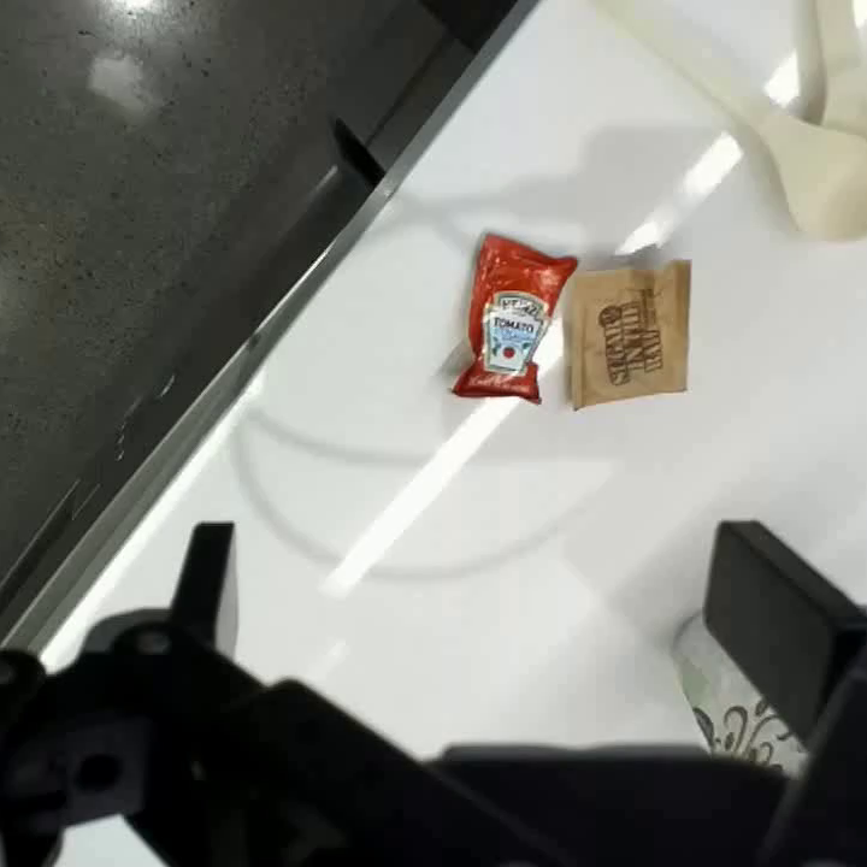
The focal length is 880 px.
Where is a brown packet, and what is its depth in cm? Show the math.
Location: (625, 305)
Edges: (627, 269), (628, 397)
Size in the image = √((628 − 627)² + (397 − 269)²) = 128 px
Physical size ≈ 5.6 cm
Depth = focal length × physical size / size in the image = 880 × 5.6 / 128 = 38.5 cm
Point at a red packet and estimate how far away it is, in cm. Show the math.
Location: (518, 278)
Edges: (491, 395), (531, 249)
Size in the image = √((531 − 491)² + (395 − 249)²) = 151 px
Physical size ≈ 6.1 cm
Depth = focal length × physical size / size in the image = 880 × 6.1 / 151 = 35.5 cm
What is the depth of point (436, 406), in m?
0.386
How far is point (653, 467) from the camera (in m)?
0.401
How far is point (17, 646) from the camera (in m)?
0.467
